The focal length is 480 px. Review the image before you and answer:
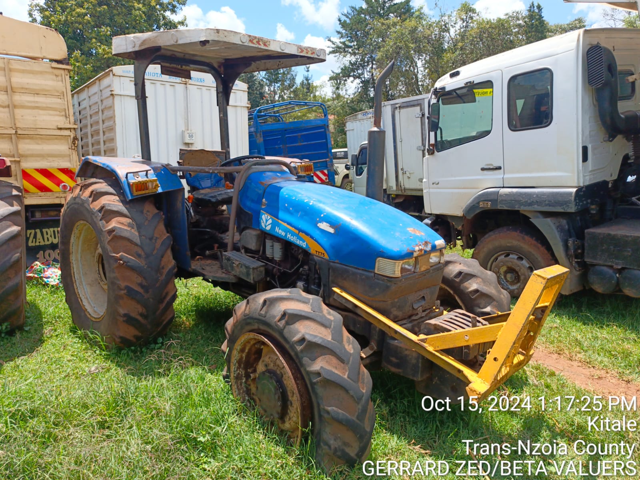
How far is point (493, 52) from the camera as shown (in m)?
20.5

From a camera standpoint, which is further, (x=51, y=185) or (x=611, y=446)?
(x=51, y=185)

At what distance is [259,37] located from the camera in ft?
10.8

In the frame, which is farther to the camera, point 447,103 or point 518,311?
point 447,103

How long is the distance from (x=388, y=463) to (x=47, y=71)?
19.2ft

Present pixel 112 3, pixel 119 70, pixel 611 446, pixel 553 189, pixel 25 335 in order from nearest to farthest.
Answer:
pixel 611 446 < pixel 25 335 < pixel 553 189 < pixel 119 70 < pixel 112 3

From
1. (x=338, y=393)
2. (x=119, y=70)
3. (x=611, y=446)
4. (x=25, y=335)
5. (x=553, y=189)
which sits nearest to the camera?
(x=338, y=393)

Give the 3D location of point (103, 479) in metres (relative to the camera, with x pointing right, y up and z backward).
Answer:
(-0.98, -1.08, -2.16)

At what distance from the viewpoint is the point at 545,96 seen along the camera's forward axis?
4.59 meters

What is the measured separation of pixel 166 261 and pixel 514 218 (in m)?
3.65

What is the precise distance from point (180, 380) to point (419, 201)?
7013 mm

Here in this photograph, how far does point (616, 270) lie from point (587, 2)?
2.59 m

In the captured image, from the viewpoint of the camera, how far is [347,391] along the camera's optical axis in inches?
84.7

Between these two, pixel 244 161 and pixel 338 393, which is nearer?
pixel 338 393

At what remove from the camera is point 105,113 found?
26.7 ft

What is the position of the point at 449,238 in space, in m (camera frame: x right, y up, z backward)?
(1.73, 0.02, -6.41)

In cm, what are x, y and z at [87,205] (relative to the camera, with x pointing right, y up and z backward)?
(-174, 26, -357)

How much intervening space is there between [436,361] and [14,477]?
2.03 metres

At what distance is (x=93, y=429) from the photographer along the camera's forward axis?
2.53 meters

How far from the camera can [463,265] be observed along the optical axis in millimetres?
3330

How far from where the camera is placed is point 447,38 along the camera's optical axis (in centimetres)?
2161

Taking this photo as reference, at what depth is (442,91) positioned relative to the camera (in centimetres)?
557

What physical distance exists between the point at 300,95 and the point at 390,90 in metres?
13.4
